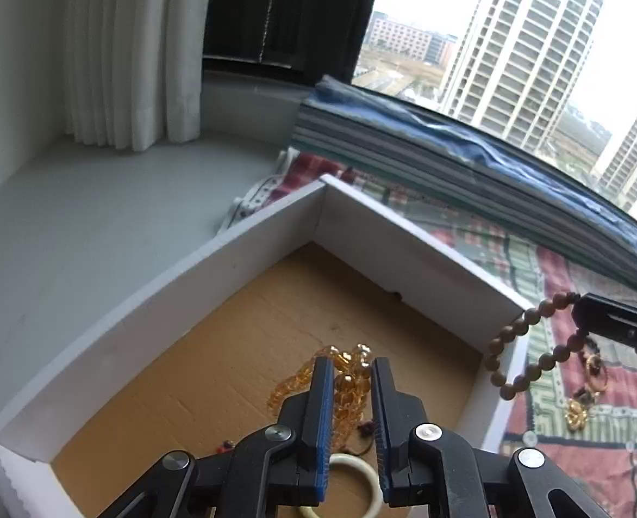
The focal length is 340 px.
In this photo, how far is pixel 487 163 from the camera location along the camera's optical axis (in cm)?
57.0

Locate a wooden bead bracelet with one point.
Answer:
(525, 351)

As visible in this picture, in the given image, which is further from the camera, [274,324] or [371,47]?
[371,47]

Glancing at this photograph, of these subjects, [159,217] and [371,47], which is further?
[371,47]

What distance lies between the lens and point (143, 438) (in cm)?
25.1

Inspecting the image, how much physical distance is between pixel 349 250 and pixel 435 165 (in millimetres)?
281

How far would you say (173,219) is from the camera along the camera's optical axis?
48.1 cm

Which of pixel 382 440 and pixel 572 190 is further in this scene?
pixel 572 190

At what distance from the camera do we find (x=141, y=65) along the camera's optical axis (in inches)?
18.92

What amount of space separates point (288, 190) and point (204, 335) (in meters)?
0.285

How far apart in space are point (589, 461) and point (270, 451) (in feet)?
1.618

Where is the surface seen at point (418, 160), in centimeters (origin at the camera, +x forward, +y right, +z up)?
(59.3, 18.4, 18.8)

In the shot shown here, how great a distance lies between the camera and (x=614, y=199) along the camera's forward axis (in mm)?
639

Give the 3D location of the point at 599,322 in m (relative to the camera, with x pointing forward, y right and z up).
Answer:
(0.131, 0.150, -0.032)

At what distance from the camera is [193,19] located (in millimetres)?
475

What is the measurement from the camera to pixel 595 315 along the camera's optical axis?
0.439 feet

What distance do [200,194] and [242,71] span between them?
1.170 ft

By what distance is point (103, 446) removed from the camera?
0.233 meters
